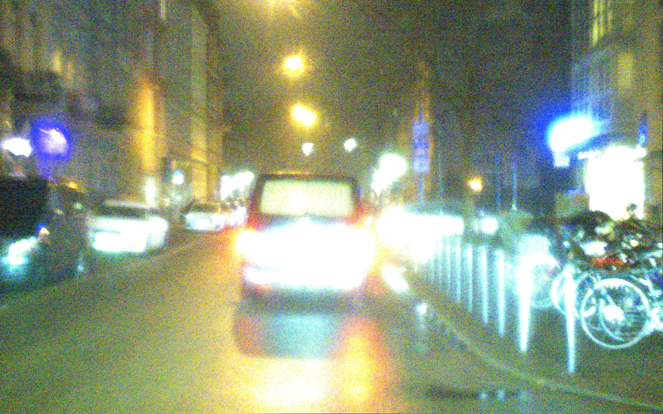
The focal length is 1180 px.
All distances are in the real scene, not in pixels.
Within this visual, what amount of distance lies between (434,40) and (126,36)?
88.1 ft

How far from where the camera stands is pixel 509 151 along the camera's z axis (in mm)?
56851

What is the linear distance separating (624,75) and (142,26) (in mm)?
28278

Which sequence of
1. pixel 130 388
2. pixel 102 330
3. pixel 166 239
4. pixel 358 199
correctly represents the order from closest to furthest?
pixel 130 388 → pixel 102 330 → pixel 358 199 → pixel 166 239

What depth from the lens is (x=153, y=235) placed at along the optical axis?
3207 centimetres

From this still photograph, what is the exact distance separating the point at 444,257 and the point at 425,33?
32.8 feet

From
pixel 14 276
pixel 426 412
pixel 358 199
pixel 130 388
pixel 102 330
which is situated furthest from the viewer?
pixel 14 276

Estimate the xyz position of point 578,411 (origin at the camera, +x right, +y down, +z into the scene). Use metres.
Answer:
(1.84, 1.53, 8.74)

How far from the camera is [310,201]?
16465 millimetres

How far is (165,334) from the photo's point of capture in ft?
44.3

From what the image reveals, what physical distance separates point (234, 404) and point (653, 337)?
15.8ft

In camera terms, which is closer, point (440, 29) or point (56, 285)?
point (56, 285)

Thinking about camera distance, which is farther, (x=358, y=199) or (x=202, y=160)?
(x=202, y=160)

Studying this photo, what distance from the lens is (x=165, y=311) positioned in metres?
16.2

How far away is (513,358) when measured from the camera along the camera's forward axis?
38.2ft

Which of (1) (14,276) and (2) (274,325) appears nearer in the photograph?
(2) (274,325)

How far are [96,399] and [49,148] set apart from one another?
104ft

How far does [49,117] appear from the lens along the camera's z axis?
37.3m

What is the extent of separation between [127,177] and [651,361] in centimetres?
4490

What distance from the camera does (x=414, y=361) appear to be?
11.5 meters

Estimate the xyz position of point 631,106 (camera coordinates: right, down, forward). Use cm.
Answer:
(1003, -318, 3931)

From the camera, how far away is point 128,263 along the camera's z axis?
1248 inches

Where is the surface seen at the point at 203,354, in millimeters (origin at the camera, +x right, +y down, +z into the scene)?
(-1262, 1514, 11911)
